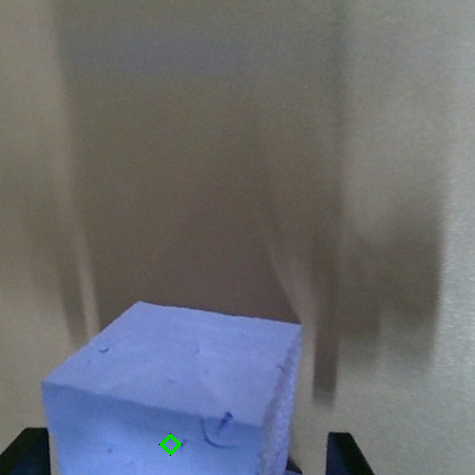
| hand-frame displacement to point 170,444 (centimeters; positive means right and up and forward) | [-0.2, 2.4, -4.4] |
